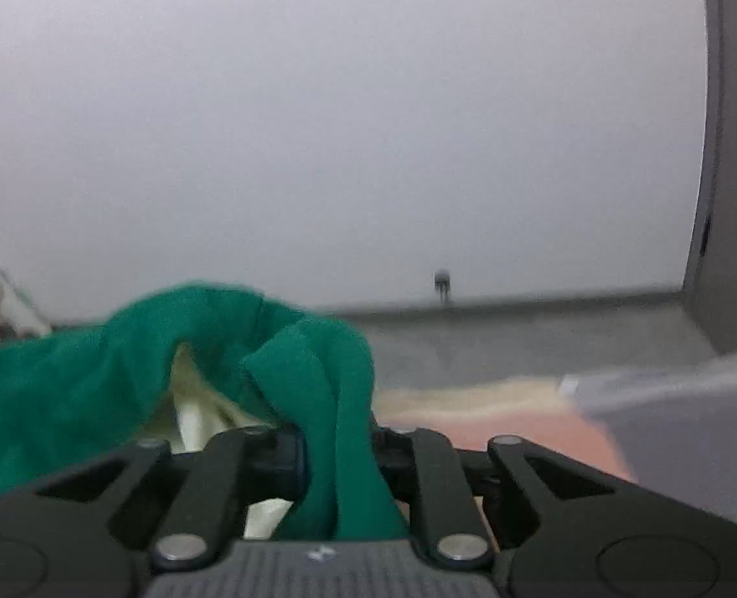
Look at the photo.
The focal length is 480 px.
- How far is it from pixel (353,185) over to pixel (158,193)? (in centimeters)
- 57.0 cm
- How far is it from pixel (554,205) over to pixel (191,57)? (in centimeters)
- 107.0 cm
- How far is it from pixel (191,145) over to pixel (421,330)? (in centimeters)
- 86.7 cm
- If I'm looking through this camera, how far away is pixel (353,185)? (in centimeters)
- 127.1 cm
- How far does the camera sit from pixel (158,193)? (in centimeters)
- 128.6 cm
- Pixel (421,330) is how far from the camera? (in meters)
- 1.465 m
